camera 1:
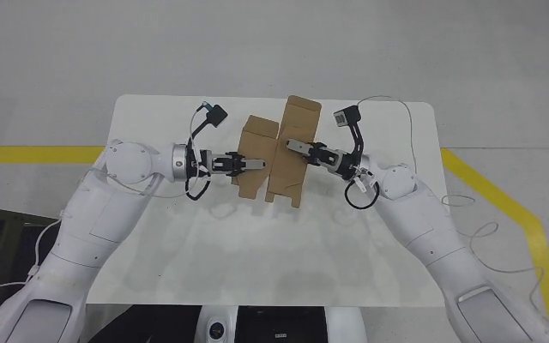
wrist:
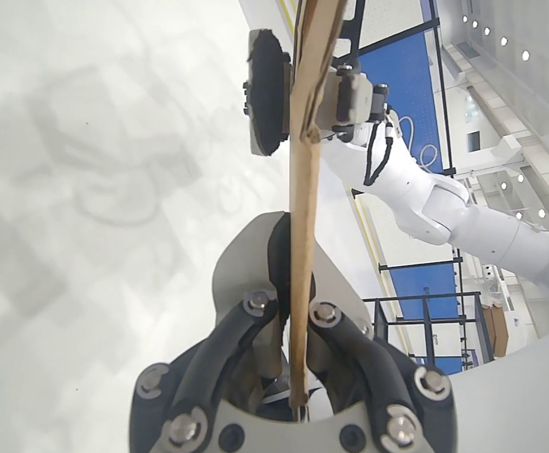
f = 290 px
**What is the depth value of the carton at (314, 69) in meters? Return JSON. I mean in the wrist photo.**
{"value_m": 0.07}

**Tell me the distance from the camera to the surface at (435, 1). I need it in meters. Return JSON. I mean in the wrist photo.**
{"value_m": 2.14}

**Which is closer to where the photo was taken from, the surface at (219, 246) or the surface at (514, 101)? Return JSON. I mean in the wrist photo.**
{"value": "surface at (219, 246)"}

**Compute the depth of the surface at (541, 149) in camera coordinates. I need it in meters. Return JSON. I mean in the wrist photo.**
{"value_m": 4.28}

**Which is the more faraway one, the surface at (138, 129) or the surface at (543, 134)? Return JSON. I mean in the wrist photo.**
{"value": "surface at (543, 134)"}

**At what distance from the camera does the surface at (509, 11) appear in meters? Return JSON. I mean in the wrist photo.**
{"value_m": 4.38}

